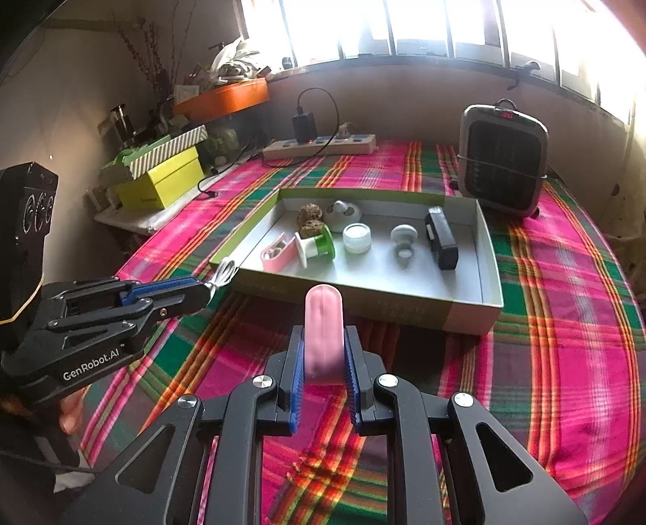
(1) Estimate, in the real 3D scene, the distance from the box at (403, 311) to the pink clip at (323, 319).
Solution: 7.6 cm.
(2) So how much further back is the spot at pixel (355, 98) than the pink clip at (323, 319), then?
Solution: 39.7 cm.
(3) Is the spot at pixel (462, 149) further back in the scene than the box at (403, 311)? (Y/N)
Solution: Y.
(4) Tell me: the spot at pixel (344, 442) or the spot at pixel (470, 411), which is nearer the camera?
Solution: The spot at pixel (470, 411).
